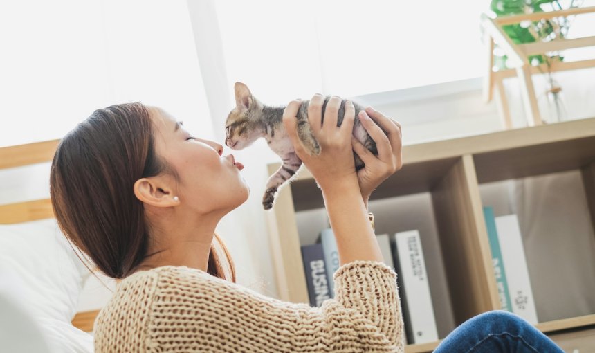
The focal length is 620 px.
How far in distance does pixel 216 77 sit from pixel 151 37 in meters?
0.20

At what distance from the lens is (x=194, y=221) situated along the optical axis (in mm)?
879

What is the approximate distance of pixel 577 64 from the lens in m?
1.70

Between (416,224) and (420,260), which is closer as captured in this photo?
(420,260)

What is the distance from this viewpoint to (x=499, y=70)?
178cm

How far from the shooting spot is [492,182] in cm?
178

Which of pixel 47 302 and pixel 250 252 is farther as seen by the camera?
pixel 250 252

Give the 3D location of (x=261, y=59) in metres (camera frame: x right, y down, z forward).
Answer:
(-0.10, -0.31, 1.65)

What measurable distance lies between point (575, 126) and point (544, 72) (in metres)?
0.41

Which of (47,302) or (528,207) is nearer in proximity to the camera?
(47,302)

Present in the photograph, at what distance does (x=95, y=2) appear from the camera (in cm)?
163

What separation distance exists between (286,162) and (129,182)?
27 centimetres

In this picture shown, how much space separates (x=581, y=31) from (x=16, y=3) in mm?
1609

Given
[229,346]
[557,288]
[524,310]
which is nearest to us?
[229,346]

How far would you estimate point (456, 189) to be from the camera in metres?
1.42

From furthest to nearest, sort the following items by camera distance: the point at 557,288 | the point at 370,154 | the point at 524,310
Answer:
the point at 557,288 > the point at 524,310 > the point at 370,154

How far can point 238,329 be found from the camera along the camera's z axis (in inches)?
27.7

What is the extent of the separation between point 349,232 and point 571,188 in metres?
1.19

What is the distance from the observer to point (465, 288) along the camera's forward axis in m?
1.50

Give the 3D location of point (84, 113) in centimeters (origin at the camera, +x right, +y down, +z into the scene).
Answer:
(-55, -16, 159)

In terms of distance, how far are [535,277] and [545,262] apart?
53 mm

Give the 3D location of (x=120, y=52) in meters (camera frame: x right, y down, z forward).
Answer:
(-0.46, -0.32, 1.60)

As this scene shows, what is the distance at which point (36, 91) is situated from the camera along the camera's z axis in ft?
5.20
